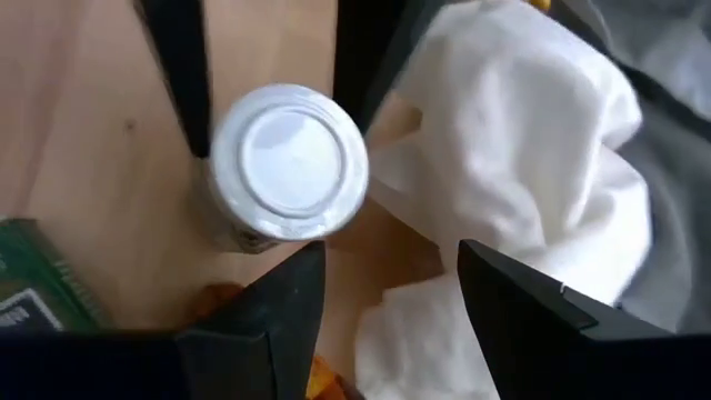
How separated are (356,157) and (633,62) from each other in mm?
119

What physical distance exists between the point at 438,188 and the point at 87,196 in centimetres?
16.1

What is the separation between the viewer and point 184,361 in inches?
1.42

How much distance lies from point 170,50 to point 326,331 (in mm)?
174

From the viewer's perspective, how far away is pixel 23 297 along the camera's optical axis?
129 millimetres

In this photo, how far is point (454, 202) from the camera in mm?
138

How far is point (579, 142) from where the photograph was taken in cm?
12.4

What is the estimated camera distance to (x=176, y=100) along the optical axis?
83 millimetres

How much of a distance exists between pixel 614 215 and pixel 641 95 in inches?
2.04

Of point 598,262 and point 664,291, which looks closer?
point 598,262

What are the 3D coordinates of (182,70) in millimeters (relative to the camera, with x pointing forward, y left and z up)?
(79, 38, 29)

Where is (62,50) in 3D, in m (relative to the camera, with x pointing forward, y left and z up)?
(0.170, 0.139, 0.071)

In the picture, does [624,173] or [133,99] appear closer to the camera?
[624,173]

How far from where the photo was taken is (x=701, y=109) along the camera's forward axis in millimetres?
144

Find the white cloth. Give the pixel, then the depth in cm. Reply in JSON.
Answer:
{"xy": [522, 179], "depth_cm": 13.2}

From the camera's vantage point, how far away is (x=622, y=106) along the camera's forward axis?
125 millimetres

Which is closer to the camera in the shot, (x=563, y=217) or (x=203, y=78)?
(x=203, y=78)

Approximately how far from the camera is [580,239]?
128 millimetres
